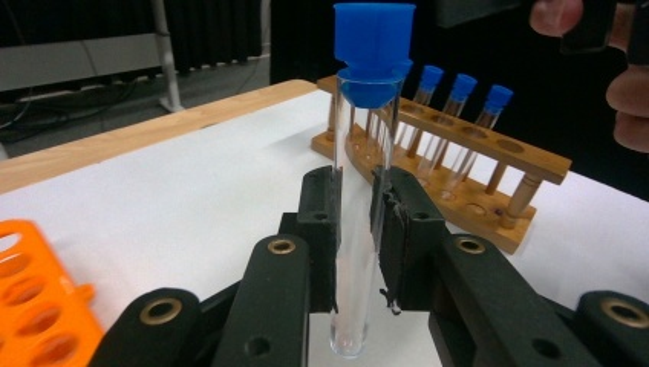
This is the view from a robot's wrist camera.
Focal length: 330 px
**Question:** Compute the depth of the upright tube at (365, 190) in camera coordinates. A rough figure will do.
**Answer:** 3in

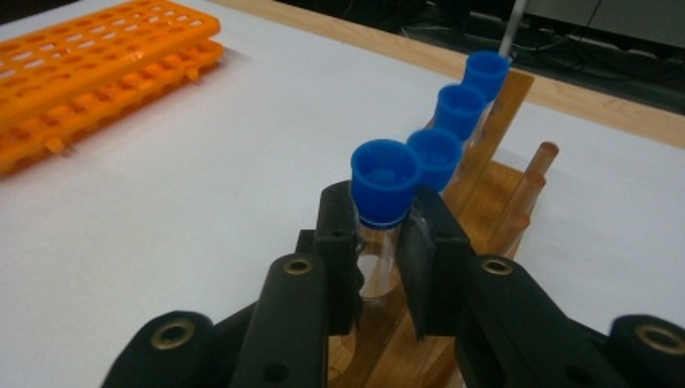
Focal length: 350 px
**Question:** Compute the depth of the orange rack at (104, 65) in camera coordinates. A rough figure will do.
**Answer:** 12in

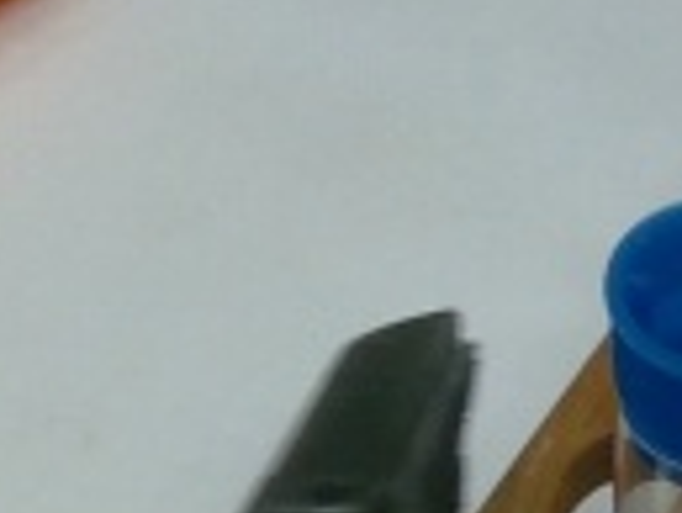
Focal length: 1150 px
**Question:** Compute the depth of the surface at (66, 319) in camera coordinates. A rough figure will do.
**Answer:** 11in

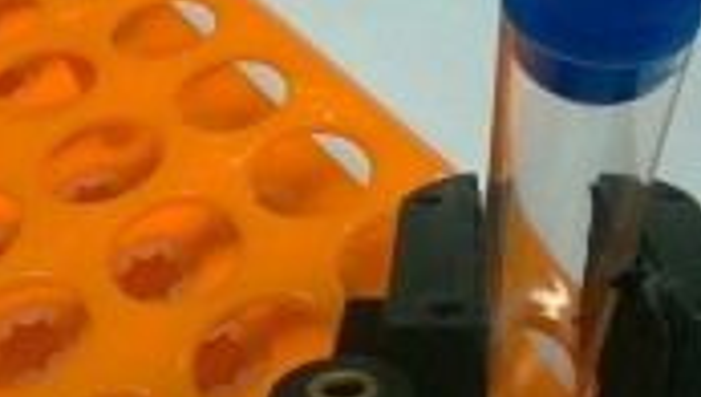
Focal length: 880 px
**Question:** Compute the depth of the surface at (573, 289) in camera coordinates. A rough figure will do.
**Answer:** 3in

